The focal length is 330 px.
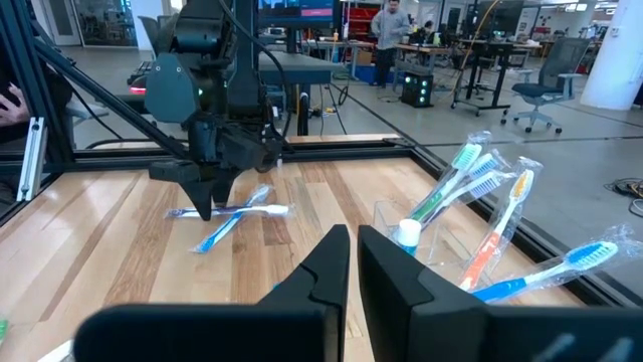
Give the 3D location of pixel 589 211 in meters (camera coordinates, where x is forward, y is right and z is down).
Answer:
(2.358, 1.954, 0.214)

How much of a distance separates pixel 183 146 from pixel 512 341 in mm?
707

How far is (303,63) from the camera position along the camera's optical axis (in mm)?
1187

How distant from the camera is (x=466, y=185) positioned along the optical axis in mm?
327

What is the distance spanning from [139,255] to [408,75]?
5031mm

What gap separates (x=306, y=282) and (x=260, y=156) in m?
0.400

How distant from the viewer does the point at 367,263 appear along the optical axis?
0.087 metres

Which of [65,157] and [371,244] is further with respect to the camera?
[65,157]

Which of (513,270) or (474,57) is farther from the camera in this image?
(474,57)

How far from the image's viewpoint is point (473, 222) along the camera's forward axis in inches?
20.96

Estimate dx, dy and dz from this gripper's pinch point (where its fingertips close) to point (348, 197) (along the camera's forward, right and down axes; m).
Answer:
(0.477, 0.037, 0.009)

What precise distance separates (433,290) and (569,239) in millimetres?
2519

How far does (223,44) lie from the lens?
1.341 ft

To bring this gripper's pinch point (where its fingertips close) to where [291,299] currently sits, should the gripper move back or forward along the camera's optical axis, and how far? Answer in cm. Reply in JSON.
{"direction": "back", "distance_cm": 5.0}

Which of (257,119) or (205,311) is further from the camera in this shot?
(257,119)

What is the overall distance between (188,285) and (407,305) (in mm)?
375

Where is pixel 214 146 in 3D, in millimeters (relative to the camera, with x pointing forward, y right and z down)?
(439, -144, -48)

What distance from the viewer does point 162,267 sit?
0.400 m

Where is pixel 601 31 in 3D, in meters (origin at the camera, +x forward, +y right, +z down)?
(4.840, 4.182, -2.248)

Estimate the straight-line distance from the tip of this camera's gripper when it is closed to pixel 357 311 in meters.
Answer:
0.276

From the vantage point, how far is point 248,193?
0.584 m

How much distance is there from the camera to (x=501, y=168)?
30.4 cm

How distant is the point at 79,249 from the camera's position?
42.3cm

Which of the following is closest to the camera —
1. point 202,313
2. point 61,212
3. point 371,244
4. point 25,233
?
point 202,313

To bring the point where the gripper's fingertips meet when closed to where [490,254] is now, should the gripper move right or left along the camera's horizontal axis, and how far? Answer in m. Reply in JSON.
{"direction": "right", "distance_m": 0.146}

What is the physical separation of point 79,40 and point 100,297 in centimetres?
561.1

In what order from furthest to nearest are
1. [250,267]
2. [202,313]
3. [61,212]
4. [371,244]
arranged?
[61,212] > [250,267] > [371,244] > [202,313]
